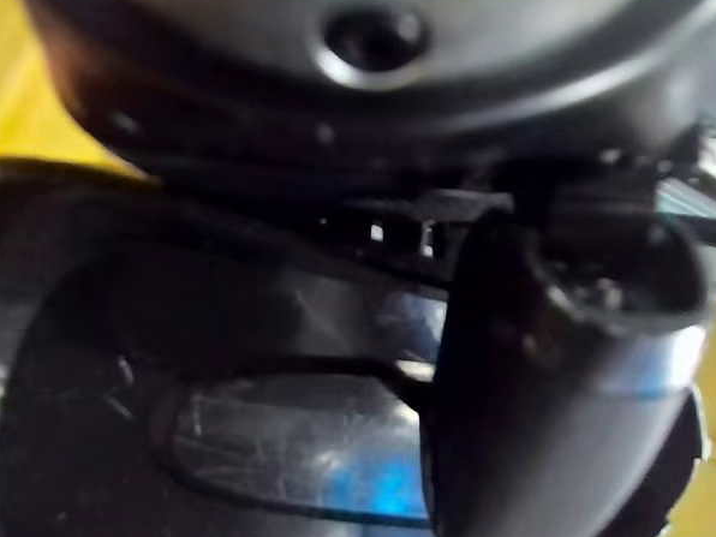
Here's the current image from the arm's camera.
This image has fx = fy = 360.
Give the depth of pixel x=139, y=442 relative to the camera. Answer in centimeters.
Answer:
7.6 cm
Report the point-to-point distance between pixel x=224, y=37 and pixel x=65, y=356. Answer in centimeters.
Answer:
6.9 cm
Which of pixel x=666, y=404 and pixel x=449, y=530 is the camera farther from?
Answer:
Pixel x=449, y=530
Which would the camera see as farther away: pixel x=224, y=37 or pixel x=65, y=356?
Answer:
Pixel x=65, y=356
